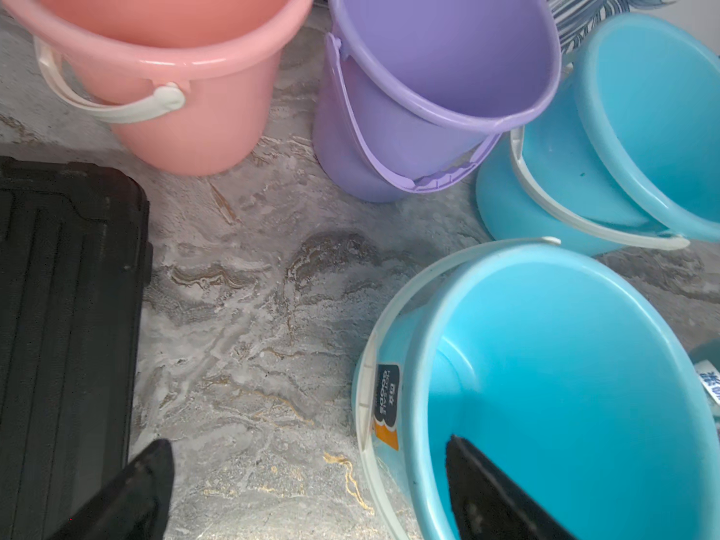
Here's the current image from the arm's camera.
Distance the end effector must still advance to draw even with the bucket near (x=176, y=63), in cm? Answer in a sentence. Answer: In the gripper's forward direction, the gap from the tips to the bucket near (x=176, y=63) measures 16.0 centimeters.
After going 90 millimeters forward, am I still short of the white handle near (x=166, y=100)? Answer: yep
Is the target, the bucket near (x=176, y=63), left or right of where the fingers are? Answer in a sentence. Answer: Relative to my fingers, the bucket near (x=176, y=63) is on my left.
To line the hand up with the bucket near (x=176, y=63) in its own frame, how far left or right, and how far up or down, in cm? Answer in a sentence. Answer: The sideways and vertical offset from the gripper's axis to the bucket near (x=176, y=63) is 8.0 centimeters left and 10.7 centimeters up.
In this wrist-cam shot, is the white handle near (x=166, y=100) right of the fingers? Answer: nope
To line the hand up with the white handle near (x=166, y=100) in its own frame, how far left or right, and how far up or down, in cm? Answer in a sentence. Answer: In gripper coordinates, pointing the fingers straight at the white handle near (x=166, y=100) calls for a shift of 9.1 centimeters left and 9.0 centimeters up.
